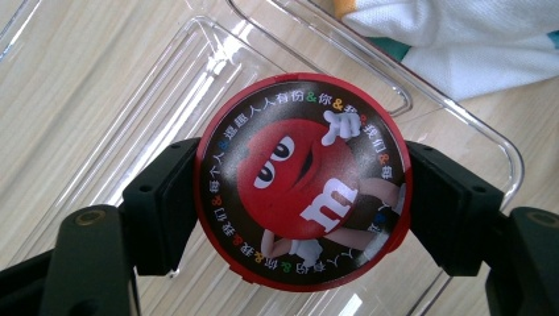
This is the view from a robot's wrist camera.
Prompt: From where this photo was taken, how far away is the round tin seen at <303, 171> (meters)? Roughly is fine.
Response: about 0.07 m

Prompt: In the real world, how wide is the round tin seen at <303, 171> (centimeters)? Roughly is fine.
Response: about 6 cm

